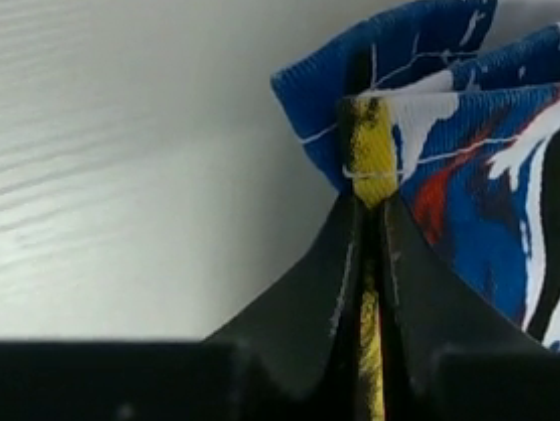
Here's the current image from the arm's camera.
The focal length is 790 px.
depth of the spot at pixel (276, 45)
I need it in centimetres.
19.0
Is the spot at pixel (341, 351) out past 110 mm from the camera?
nope
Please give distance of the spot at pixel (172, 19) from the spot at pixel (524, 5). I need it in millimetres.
78
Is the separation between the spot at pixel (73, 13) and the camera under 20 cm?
yep
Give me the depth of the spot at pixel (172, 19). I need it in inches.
7.0
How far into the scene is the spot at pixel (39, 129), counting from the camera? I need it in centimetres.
18.2
